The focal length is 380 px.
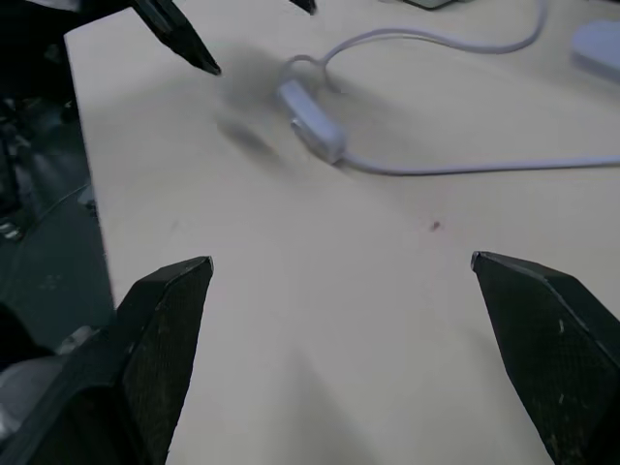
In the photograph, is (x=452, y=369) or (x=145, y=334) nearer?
(x=145, y=334)

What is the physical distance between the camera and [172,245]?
21.7 centimetres

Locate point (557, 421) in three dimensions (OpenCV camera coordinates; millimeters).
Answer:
(45, 34, 68)

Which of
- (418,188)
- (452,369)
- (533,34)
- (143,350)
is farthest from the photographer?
(533,34)

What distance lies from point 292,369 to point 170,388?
8.4cm

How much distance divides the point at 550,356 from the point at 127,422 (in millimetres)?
74

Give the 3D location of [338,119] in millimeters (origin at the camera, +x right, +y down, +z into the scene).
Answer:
(23, -76, 256)

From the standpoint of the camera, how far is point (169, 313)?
72 millimetres

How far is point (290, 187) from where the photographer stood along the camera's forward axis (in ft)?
0.738

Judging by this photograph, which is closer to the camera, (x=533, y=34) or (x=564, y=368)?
(x=564, y=368)

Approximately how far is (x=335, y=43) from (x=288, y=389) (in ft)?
0.933

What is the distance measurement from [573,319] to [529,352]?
1.6cm

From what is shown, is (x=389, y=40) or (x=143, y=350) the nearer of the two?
(x=143, y=350)

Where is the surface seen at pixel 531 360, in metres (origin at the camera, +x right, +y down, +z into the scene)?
(0.046, 0.026, 0.076)

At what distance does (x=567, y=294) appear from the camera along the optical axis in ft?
0.227

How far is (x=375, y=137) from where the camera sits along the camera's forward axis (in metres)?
0.236

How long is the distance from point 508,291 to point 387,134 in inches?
6.56

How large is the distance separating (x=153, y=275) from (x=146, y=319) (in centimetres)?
1.6

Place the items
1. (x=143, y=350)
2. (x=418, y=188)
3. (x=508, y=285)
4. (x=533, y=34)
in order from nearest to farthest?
(x=143, y=350) < (x=508, y=285) < (x=418, y=188) < (x=533, y=34)

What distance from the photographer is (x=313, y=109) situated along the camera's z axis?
242 millimetres

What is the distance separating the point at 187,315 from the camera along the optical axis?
0.270 ft

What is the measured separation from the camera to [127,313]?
0.065 metres

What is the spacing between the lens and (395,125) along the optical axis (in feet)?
0.785
